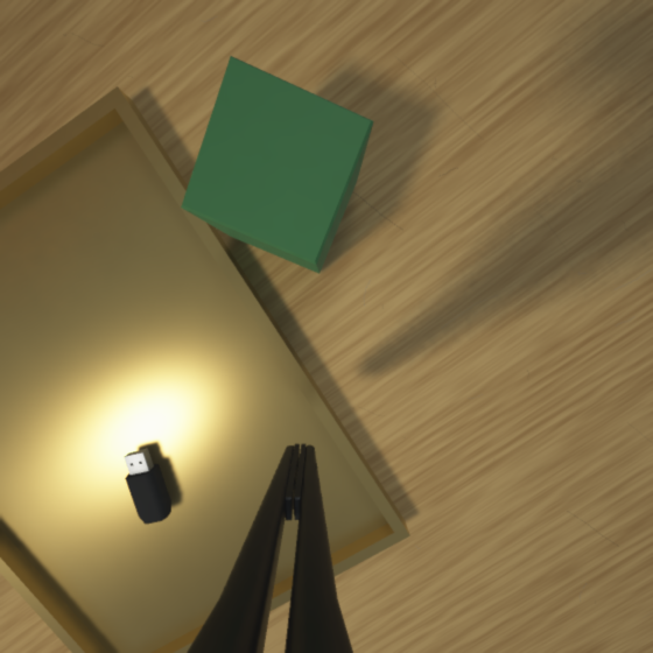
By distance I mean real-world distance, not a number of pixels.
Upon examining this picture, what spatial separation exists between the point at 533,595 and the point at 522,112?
11.84 inches

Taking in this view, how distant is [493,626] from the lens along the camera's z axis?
0.183 meters

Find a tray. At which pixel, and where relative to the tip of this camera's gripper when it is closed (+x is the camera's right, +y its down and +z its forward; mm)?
[154, 379], offset (-90, -25, 38)

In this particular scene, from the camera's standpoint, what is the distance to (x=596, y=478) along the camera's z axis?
169mm

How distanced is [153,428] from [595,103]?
1.005 ft

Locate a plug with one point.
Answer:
(147, 488)

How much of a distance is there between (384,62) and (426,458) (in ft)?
0.737

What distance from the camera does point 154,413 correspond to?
160 millimetres

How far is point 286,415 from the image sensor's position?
0.160 m

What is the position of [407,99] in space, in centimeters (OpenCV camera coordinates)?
(4.3, -12.0, 14.0)

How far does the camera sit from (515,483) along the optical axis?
0.169 meters

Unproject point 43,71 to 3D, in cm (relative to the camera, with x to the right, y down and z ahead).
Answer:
(-14.7, -13.2, 13.8)

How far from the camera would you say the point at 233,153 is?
0.094m

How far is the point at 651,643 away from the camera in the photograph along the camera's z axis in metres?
0.186

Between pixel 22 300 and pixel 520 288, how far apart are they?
284 millimetres

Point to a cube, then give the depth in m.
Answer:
(276, 166), 0.094 m

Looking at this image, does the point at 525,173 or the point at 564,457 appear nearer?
the point at 525,173

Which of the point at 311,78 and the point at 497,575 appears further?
the point at 497,575

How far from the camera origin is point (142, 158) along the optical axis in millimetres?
141
